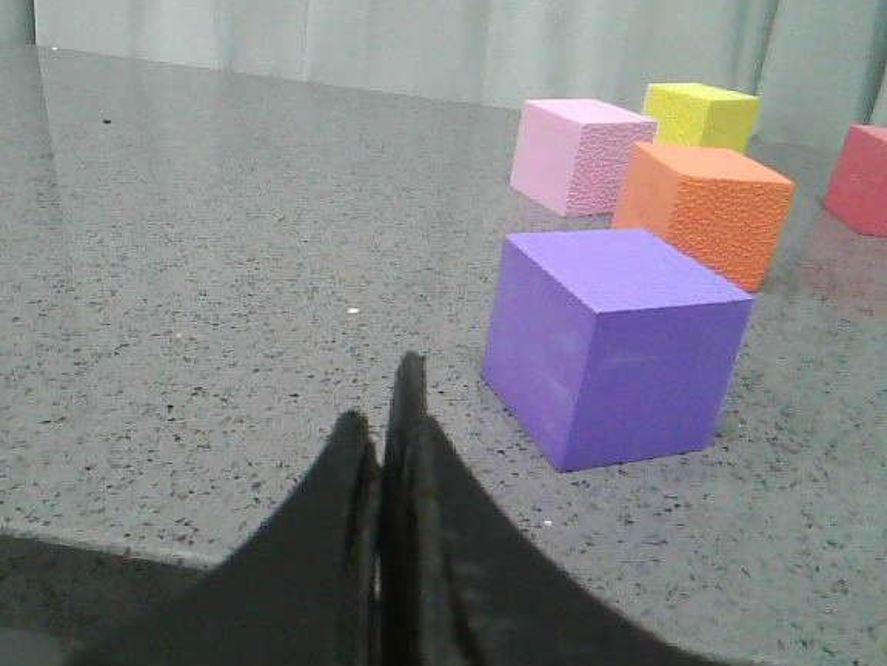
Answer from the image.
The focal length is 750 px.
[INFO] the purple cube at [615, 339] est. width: 8.2 cm
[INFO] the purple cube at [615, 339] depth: 22.8 cm
